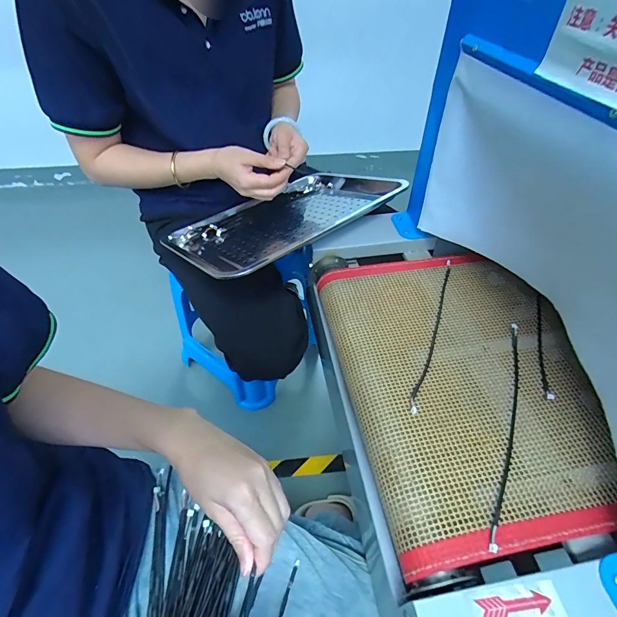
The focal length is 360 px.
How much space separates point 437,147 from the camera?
535 mm

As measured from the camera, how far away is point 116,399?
0.342 meters

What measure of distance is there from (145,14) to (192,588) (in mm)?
754

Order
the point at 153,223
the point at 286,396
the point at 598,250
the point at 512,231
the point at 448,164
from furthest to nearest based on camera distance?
the point at 286,396
the point at 153,223
the point at 448,164
the point at 512,231
the point at 598,250

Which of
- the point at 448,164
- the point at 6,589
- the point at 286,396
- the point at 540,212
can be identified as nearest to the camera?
the point at 6,589

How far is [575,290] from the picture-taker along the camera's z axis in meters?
0.402

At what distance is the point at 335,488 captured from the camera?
0.873 m

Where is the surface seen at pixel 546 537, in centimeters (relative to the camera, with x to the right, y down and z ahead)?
(21.1, 20.3, 32.1)

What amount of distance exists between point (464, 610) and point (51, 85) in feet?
2.714

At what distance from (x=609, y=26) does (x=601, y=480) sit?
400 millimetres

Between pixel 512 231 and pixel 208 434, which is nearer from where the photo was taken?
pixel 208 434

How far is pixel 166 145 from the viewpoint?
0.635 meters

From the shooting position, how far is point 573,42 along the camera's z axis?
0.309 metres

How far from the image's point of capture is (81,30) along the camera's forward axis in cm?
50.2

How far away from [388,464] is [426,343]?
0.562 feet

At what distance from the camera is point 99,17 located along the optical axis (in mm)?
514

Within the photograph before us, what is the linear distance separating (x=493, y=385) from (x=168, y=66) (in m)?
0.674

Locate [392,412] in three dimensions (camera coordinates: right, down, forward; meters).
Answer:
(0.095, 0.118, 0.407)

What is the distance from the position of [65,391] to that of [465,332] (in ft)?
1.539

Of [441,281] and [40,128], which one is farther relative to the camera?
[40,128]

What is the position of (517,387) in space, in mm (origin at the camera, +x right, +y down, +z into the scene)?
(251, 95, 433)

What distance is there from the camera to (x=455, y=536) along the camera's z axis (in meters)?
0.322
